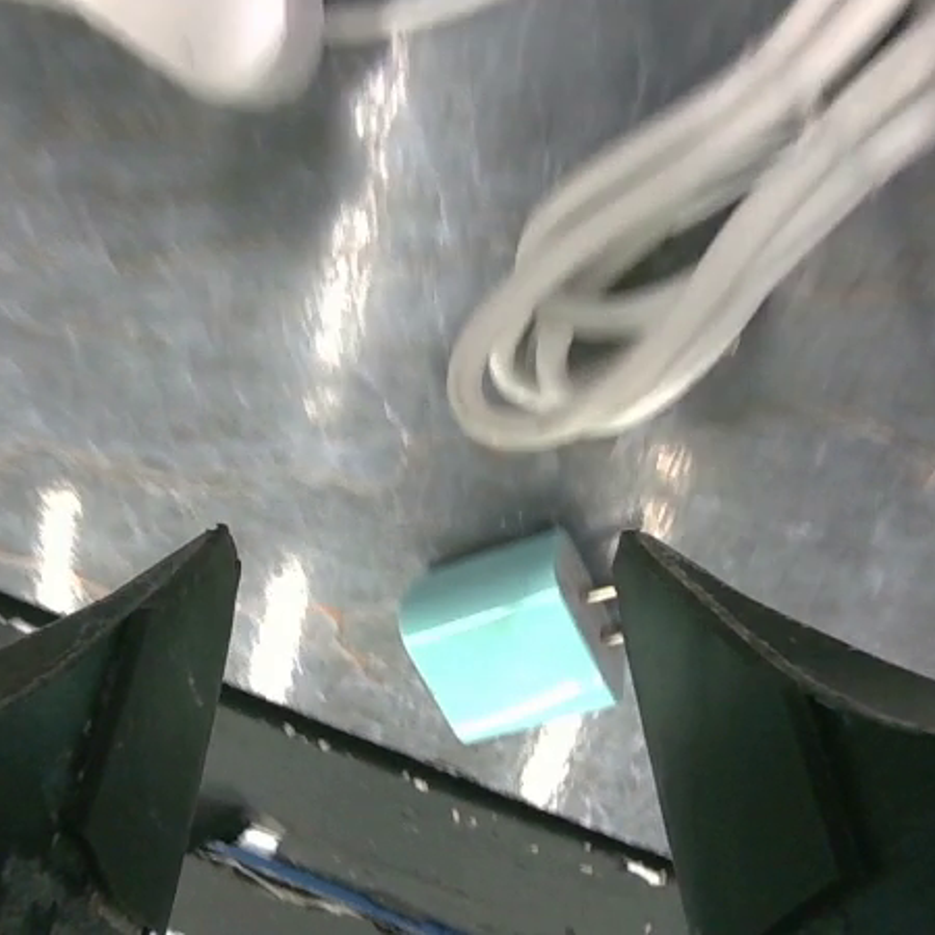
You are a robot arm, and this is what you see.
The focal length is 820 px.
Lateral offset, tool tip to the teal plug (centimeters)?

right by 1.9 centimeters

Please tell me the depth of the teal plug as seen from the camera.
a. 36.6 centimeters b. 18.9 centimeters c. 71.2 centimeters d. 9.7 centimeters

b

